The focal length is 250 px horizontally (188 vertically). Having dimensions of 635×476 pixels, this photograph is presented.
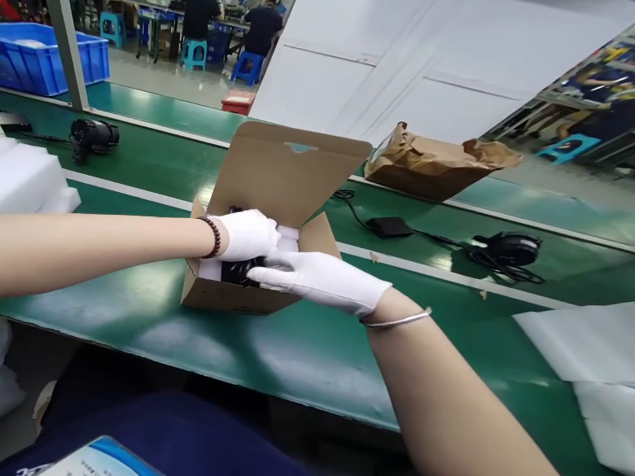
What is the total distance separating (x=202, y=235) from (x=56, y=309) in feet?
1.032

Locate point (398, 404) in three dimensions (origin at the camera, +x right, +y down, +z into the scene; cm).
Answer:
(6.9, 20.3, 28.1)

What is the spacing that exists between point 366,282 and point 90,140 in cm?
73.5

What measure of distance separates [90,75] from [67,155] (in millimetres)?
630

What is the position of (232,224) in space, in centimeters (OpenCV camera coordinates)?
(-8.6, -2.1, 27.3)

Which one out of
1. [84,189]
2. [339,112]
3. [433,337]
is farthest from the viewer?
[339,112]

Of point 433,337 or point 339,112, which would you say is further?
point 339,112

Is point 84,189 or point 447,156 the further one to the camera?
point 447,156

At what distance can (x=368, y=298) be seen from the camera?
0.854ft

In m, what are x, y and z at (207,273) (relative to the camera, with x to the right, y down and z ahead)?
(-0.126, 0.058, 0.292)

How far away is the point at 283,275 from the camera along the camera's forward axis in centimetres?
27.3

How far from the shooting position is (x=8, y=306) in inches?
8.62

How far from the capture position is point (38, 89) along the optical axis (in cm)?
57.3

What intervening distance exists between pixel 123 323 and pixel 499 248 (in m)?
0.939

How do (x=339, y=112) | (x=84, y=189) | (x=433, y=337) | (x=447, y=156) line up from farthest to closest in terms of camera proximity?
(x=339, y=112) → (x=447, y=156) → (x=84, y=189) → (x=433, y=337)

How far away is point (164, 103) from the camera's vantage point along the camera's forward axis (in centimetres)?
389.4

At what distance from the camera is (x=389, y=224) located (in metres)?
0.819

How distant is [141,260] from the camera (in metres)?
0.173

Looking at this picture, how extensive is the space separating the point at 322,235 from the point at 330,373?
0.293 m

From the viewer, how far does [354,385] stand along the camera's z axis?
443 mm

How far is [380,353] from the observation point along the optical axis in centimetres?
28.2

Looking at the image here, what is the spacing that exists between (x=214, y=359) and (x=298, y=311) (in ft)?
0.567
